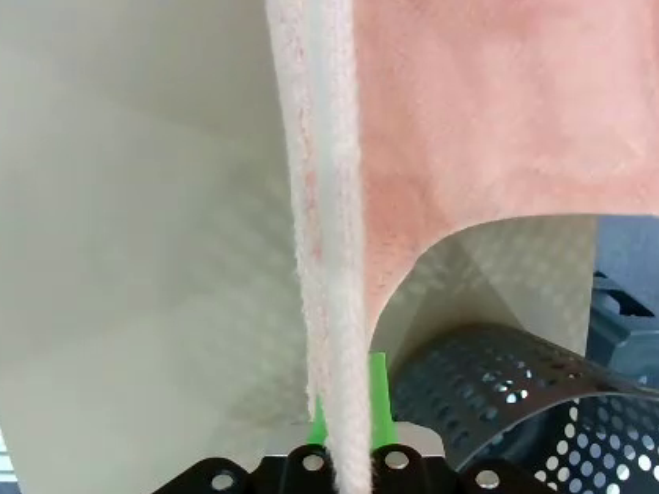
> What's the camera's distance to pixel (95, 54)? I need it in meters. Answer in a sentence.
Relative to the camera, pixel (95, 54) sits at a depth of 0.413 m.
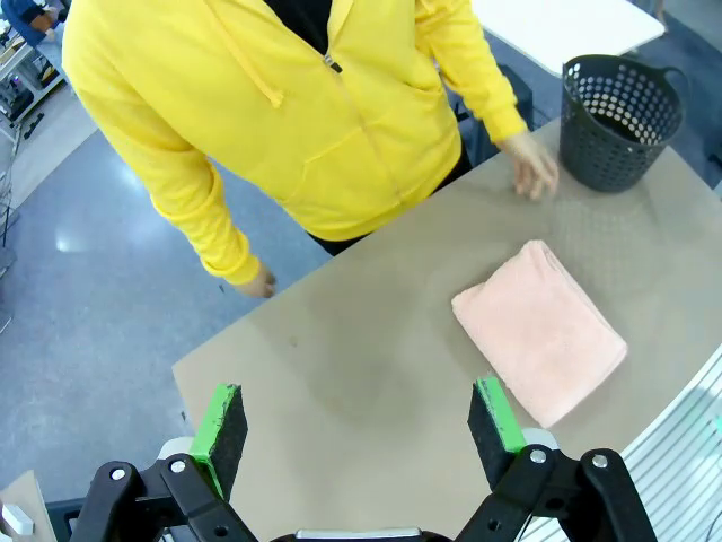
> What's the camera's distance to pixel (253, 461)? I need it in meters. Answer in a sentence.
Relative to the camera, pixel (253, 461) sits at a depth of 0.667 m.
